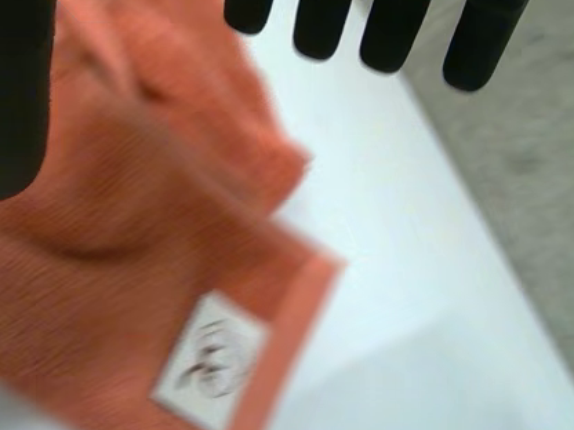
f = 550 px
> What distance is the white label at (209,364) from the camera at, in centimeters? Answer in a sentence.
From the viewpoint of this photo, the white label at (209,364) is 25.2 centimeters away.
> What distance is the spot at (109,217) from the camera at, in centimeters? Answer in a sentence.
From the viewpoint of this photo, the spot at (109,217) is 23.1 centimeters away.
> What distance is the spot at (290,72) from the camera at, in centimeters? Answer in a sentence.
From the viewpoint of this photo, the spot at (290,72) is 45.6 centimeters away.
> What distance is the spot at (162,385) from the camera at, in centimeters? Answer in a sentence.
From the viewpoint of this photo, the spot at (162,385) is 23.2 centimeters away.
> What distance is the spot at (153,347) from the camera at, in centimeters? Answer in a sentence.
From the viewpoint of this photo, the spot at (153,347) is 23.4 centimeters away.
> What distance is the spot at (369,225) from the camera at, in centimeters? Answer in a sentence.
From the viewpoint of this photo, the spot at (369,225) is 43.3 centimeters away.
